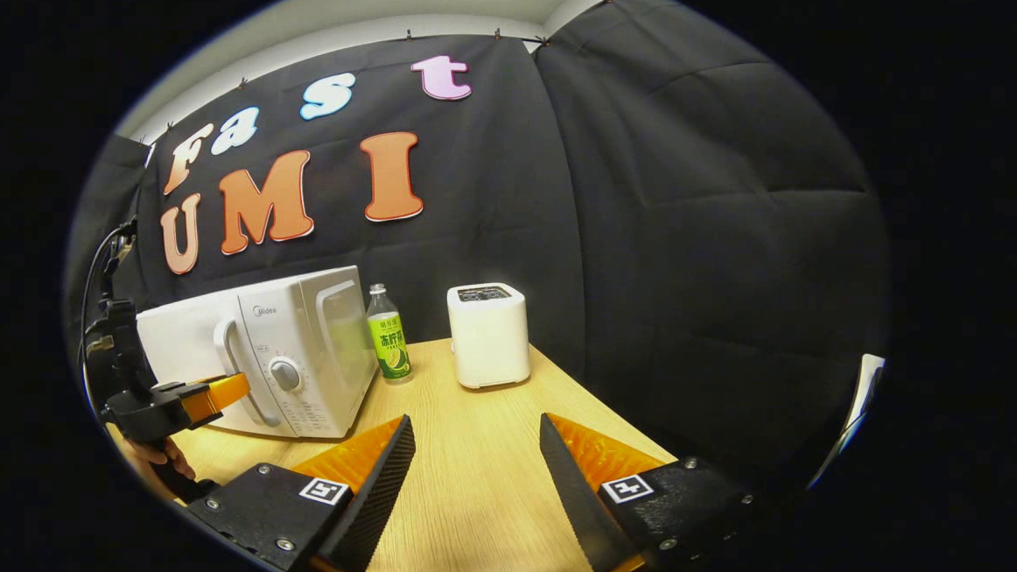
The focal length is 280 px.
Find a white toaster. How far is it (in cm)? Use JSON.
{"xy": [487, 335], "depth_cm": 42.7}
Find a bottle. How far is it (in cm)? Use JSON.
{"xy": [387, 346], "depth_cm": 50.2}
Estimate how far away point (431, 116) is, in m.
0.667
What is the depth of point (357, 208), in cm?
68.9
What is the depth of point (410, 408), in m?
0.421
